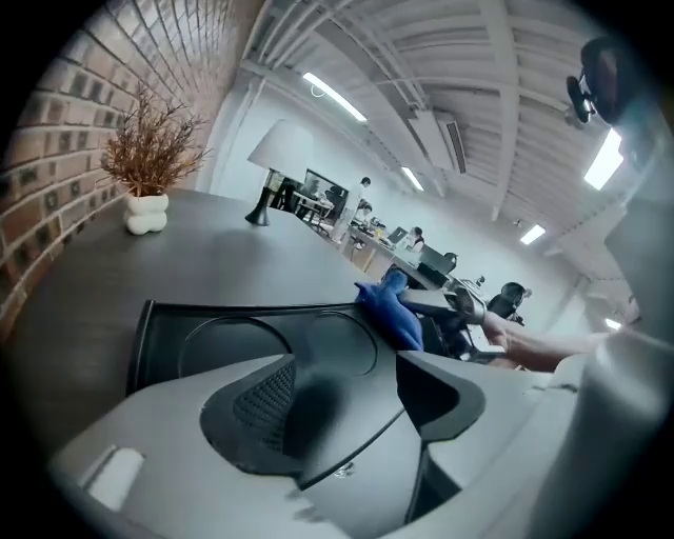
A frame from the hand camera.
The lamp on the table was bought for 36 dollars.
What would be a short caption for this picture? Gripper's fisheye view of an office tabletop
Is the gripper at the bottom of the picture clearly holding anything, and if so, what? No, nothing is clearly held between the jaws of the gripper at the bottom of the picture.
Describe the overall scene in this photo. A fisheye view shows a dark tabletop beside a brick wall, with a lamp, a potted plant, a black tray and something blue on or near it. Behind it is an open office where several people are around desks with monitors. The pale ceiling has exposed beams, pipes and bright strip lights.
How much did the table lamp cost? 36 dollars
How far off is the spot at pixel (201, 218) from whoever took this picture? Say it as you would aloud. thirty-eight centimetres
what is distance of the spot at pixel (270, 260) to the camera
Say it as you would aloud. thirty-seven centimetres
